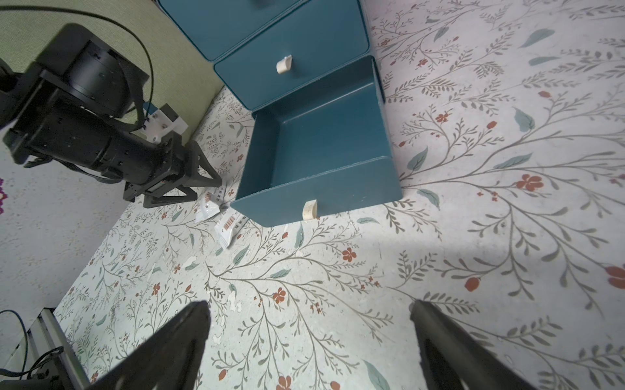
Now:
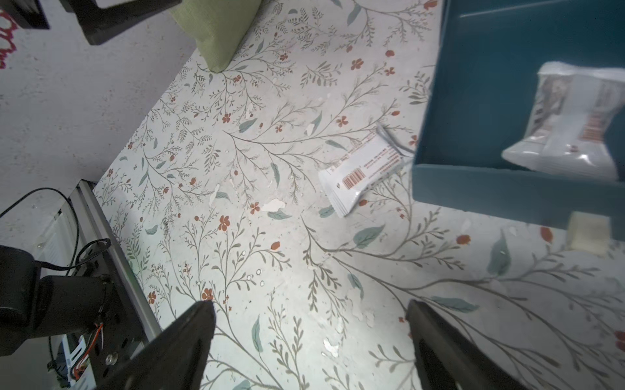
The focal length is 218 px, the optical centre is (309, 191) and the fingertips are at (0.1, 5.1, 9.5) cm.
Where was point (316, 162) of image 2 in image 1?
[215, 222]
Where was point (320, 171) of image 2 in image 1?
[215, 226]
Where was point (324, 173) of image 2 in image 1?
[216, 227]
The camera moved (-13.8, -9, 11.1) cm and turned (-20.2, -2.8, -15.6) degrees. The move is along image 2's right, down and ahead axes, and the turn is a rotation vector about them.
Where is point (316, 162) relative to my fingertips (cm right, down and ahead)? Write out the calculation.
Same point in image 1: (215, 222)
Lens distortion: small
With the camera's turn undone = (215, 222) rotated by (20.2, 2.8, 15.6) degrees = (230, 120)
Disparity in x = 230 - 316 = -86 px
Pixels from centre = 230 - 309 = -79 px
Depth = (focal length * move right - pixels from centre * move ahead) / disparity = (218 * (-13.8) - (-79) * 11.1) / (-86) = (-3008.4 - (-876.9)) / (-86) = -2131.5 / (-86) = 24.8 cm
Right of the camera ≈ 0.7 cm
Down from the camera ≈ -3.1 cm
From the fingertips = (right, down, depth) - fingertips = (0.7, -3.1, 24.8) - (0.1, 5.1, 9.5) = (0.6, -8.2, 15.3) cm
If I closed now, would that point be between the fingertips? no
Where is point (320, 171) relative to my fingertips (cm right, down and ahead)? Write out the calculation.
Same point in image 1: (215, 226)
Lens distortion: small
With the camera's turn undone = (215, 226) rotated by (20.2, 2.8, 15.6) degrees = (230, 124)
Disparity in x = 230 - 320 = -90 px
Pixels from centre = 230 - 309 = -79 px
Depth = (focal length * move right - pixels from centre * move ahead) / disparity = (218 * (-13.8) - (-79) * 11.1) / (-90) = (-3008.4 - (-876.9)) / (-90) = -2131.5 / (-90) = 23.7 cm
Right of the camera ≈ 1.2 cm
Down from the camera ≈ -2.0 cm
From the fingertips = (right, down, depth) - fingertips = (1.2, -2.0, 23.7) - (0.1, 5.1, 9.5) = (1.1, -7.1, 14.2) cm
If I closed now, would that point be between the fingertips? no
